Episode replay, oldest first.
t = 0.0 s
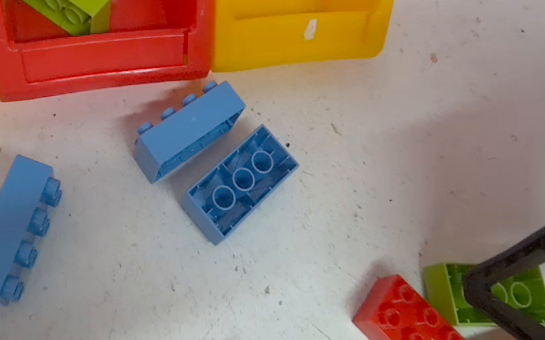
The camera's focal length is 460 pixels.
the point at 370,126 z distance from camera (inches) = 13
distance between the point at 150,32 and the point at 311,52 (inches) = 4
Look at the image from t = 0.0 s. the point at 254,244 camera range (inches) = 11
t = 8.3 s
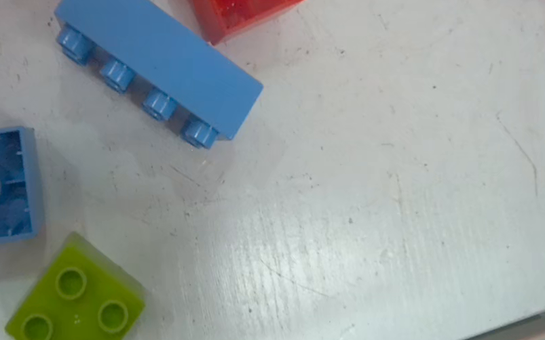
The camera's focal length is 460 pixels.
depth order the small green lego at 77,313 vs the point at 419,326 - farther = point at 419,326
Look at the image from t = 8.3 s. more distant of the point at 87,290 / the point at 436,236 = point at 436,236
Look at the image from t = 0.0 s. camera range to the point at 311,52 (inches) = 12
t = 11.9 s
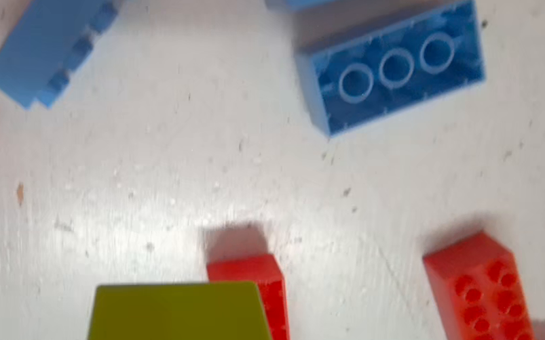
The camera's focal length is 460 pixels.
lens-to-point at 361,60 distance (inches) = 7
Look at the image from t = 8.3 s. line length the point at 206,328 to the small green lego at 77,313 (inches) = 2
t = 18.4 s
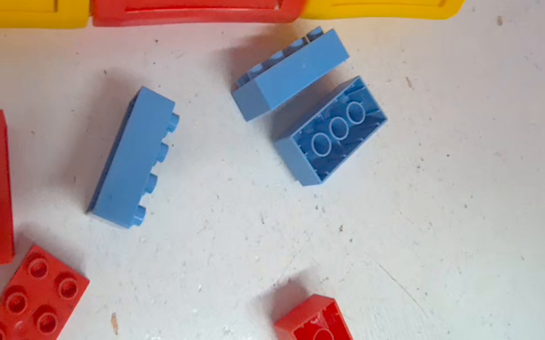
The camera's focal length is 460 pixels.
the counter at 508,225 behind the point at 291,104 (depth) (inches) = 3
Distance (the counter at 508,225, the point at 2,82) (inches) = 14
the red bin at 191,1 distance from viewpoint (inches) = 9
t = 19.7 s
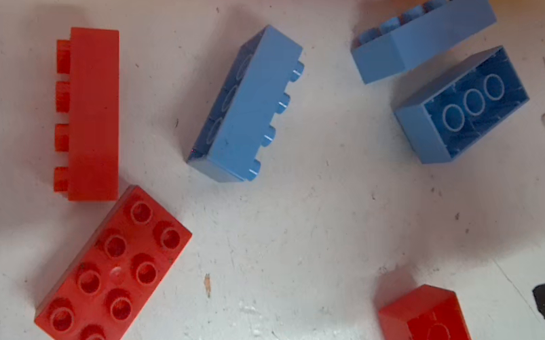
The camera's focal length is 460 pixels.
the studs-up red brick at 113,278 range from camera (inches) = 7
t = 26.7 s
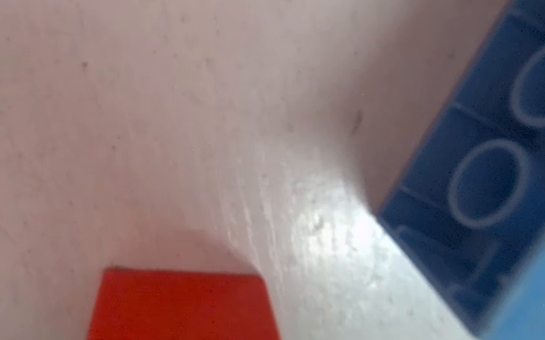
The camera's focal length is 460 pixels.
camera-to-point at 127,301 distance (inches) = 3
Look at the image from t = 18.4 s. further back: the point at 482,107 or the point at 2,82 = point at 482,107
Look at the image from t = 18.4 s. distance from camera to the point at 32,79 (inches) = 9
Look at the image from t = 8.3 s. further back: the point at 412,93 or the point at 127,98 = point at 412,93
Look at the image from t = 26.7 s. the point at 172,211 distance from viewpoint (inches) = 3
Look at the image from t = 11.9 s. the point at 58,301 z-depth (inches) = 8
